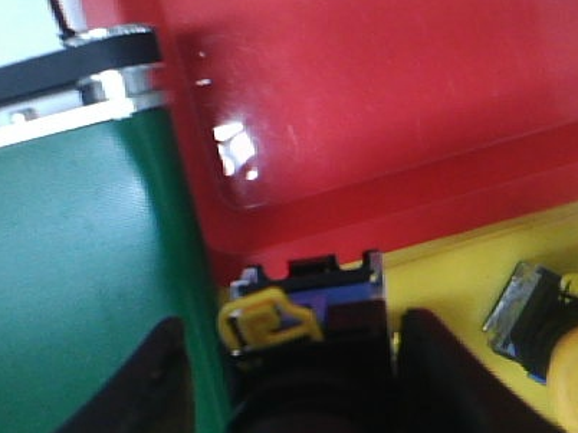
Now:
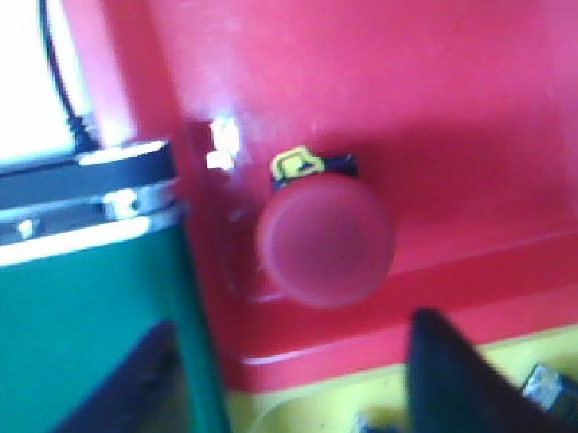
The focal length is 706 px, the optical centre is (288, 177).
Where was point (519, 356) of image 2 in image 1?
[501, 254]
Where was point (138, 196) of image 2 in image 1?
[124, 77]
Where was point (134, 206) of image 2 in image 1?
[119, 87]
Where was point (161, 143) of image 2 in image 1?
[147, 29]
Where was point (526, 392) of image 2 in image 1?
[511, 287]
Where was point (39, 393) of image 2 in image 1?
[36, 273]
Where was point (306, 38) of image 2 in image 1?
out of view
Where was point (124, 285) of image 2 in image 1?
[112, 164]
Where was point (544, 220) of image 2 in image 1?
[520, 118]
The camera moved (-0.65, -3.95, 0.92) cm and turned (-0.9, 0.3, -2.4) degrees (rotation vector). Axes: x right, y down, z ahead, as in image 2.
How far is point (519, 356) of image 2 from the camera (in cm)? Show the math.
In image 1: (501, 254)
Lens distortion: small
Without the rotation = (501, 254) rotated by (0.9, -0.3, 2.4) degrees = (493, 251)
Shift in y = 251 - 356 = -105 px
Pixels from centre = 251 - 177 = 74 px
Depth = (focal length * move down - pixels from centre * move ahead) / shift = (706 * (-3.95) - 74 * 0.92) / (-105) = (-2788.7 - 68.08) / (-105) = -2856.78 / (-105) = 27.2 cm
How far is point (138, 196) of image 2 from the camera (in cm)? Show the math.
In image 1: (124, 77)
Lens distortion: small
Without the rotation = (124, 77) rotated by (0.9, -0.3, 2.4) degrees = (124, 59)
Shift in y = 59 - 196 = -137 px
Pixels from centre = 59 - 177 = -118 px
Depth = (focal length * move down - pixels from centre * move ahead) / shift = (706 * (-3.95) - (-118) * 0.92) / (-137) = (-2788.7 - (-108.56)) / (-137) = -2680.14 / (-137) = 19.6 cm
